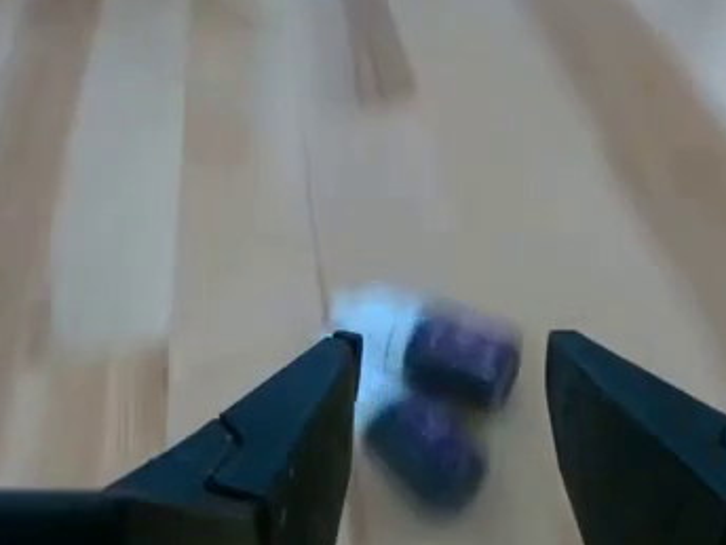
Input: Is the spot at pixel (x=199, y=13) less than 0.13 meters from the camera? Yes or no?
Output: No
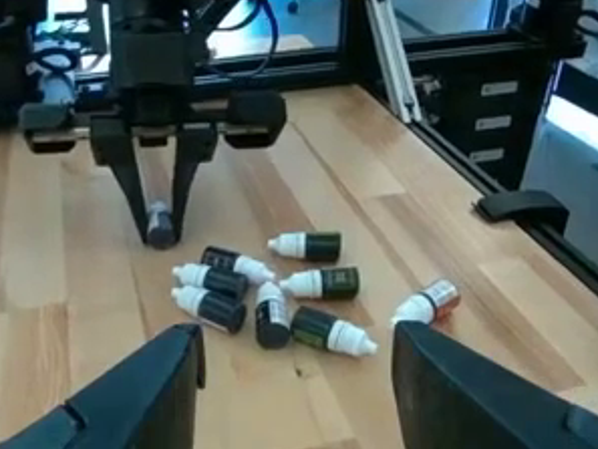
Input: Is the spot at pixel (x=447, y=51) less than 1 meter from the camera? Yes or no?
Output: Yes
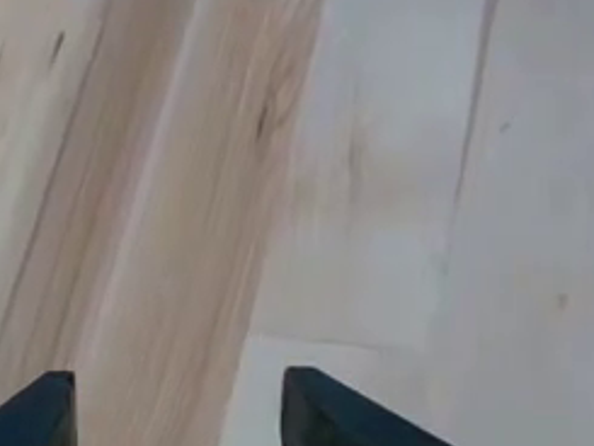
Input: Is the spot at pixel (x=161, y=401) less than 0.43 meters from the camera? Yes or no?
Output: Yes
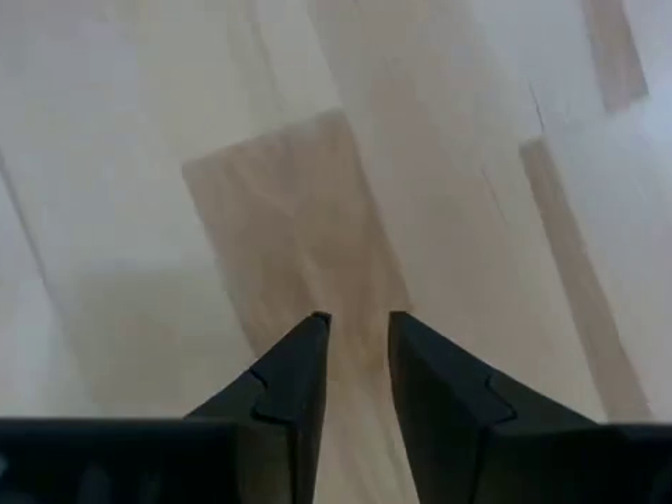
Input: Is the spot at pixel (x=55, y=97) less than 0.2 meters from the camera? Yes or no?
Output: Yes
